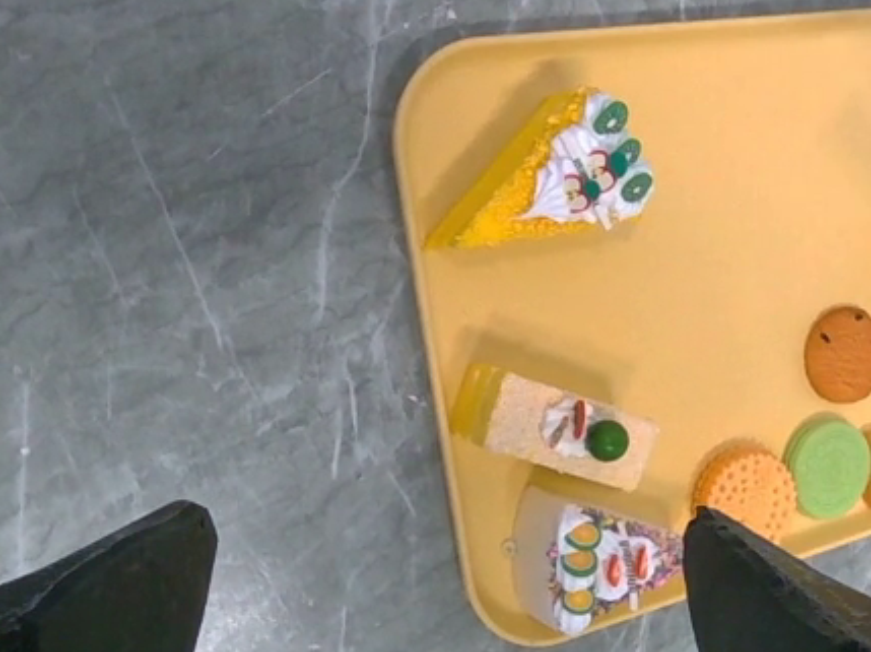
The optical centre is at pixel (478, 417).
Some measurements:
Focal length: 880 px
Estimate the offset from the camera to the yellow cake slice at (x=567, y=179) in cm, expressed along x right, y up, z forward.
[2.8, 7.6, 28.2]
